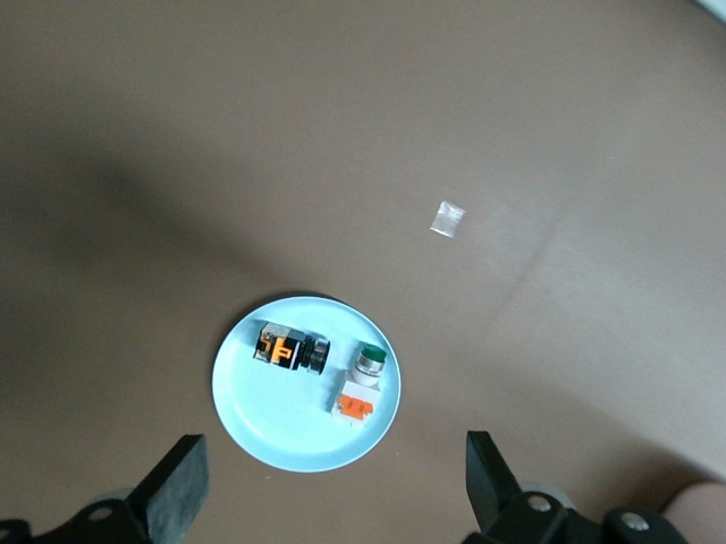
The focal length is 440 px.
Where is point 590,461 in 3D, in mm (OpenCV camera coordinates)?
(245, 203, 477)

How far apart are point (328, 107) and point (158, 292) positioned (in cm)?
24.1

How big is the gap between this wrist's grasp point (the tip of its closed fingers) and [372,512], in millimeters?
370

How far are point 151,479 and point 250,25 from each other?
389mm

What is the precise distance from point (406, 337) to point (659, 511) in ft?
1.173

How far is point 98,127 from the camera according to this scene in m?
0.397

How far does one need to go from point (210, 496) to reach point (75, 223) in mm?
310

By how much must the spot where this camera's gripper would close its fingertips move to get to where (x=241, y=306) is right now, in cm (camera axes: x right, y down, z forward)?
(-11.3, -3.3, 26.7)

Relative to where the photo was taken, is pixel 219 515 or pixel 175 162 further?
pixel 219 515

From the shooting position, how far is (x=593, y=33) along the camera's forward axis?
0.400 m

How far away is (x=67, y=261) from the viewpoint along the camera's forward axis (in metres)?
0.416

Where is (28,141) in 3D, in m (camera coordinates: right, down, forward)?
(-0.307, -0.124, 0.396)

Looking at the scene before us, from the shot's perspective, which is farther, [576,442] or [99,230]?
[576,442]

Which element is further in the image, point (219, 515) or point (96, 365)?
point (219, 515)

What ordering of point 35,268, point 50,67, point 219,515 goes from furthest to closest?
point 219,515, point 35,268, point 50,67

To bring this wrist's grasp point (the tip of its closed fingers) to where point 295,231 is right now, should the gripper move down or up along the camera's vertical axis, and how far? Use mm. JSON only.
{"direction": "up", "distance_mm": 106}

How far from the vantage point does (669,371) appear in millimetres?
462

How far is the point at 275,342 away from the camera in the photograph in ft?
1.327

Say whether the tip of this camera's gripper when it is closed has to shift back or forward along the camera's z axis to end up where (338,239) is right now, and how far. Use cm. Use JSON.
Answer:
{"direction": "forward", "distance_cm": 25.9}

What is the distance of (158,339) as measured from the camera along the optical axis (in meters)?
0.434

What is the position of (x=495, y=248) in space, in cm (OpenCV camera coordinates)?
(12.6, -2.8, 43.1)

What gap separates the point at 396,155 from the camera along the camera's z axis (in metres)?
0.412

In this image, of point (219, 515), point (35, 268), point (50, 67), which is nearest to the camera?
point (50, 67)

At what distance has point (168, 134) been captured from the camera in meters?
0.400

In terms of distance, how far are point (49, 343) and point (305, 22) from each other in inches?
15.48

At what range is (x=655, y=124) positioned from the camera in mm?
416

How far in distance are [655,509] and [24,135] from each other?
2.468 feet
